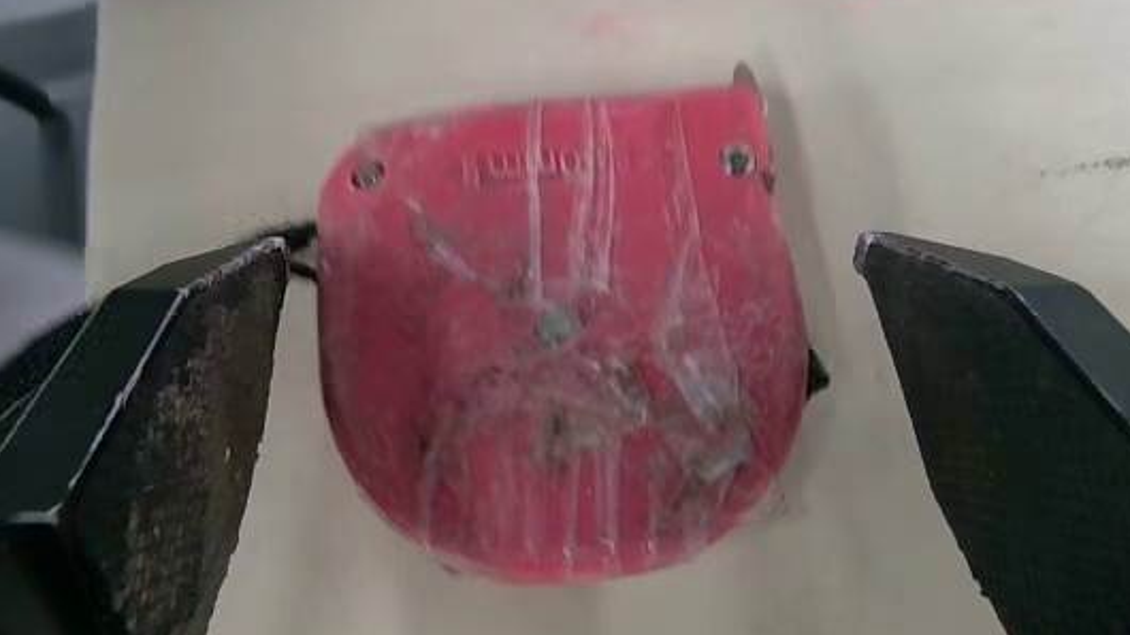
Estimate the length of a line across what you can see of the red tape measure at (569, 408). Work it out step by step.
True size: about 5.6 cm
Endpoints: (535, 103), (588, 579)
Size in the image = sqrt((588 - 535)^2 + (579 - 103)^2) = 479 px
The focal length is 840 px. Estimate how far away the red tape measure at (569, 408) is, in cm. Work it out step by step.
Distance from the camera = focal length * true size / size in the image = 840 * 5.6 / 479 = 9.8 cm
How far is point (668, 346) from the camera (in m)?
0.093
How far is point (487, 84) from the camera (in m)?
0.128
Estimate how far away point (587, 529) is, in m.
0.092
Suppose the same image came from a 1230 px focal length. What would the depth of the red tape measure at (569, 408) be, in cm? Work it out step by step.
Distance from the camera = focal length * true size / size in the image = 1230 * 5.6 / 479 = 14.4 cm
